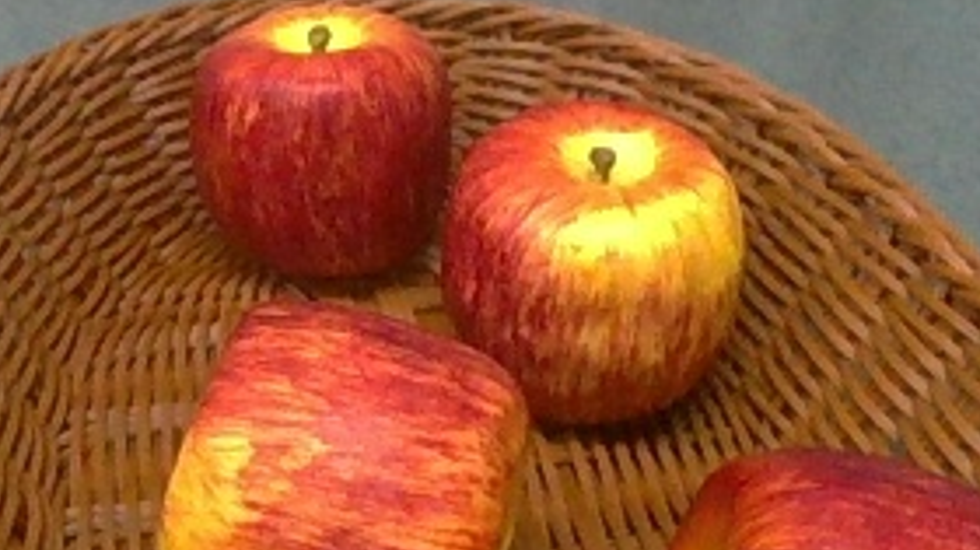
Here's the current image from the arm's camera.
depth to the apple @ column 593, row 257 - 298 millimetres
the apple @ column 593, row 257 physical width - 67 millimetres
